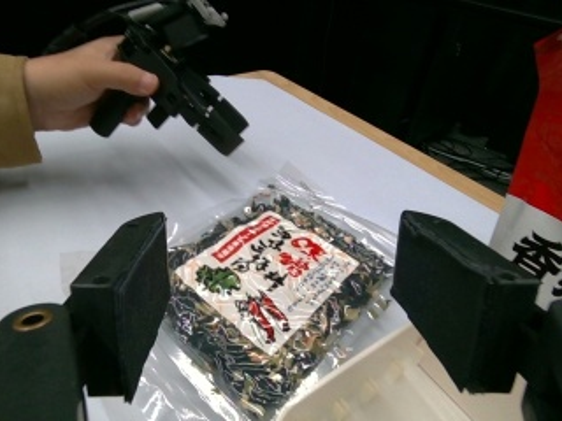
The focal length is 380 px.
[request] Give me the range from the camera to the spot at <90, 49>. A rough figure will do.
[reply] 325 mm
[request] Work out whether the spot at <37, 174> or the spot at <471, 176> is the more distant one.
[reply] the spot at <471, 176>
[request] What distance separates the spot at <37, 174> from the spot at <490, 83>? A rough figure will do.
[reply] 2159 mm
